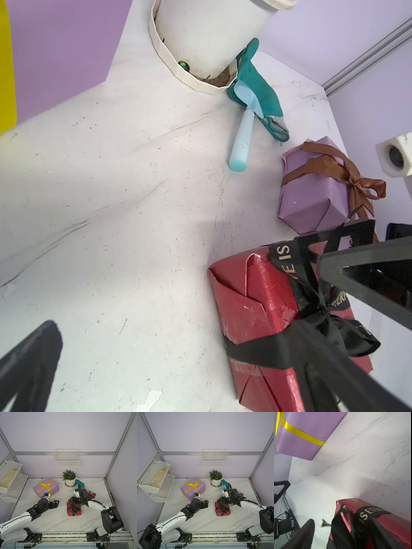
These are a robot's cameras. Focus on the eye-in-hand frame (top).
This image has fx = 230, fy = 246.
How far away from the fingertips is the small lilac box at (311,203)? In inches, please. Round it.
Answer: Distance is 12 inches.
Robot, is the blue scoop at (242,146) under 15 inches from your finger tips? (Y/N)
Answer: Y
